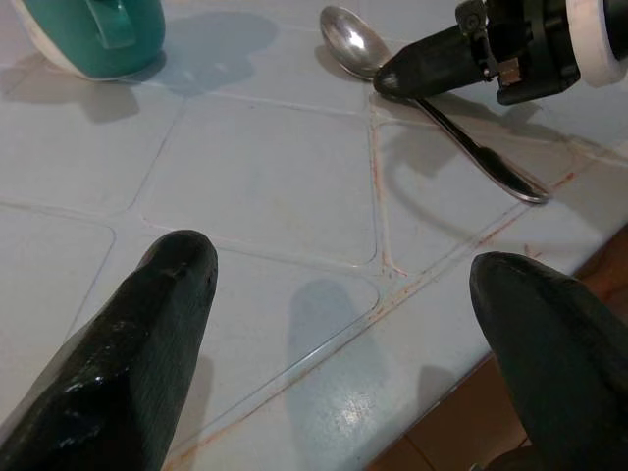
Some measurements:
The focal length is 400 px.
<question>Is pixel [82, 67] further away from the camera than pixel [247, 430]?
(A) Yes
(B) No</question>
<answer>A</answer>
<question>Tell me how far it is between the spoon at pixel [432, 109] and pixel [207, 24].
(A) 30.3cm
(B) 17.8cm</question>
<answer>B</answer>
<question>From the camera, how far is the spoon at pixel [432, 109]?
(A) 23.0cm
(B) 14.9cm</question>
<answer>A</answer>
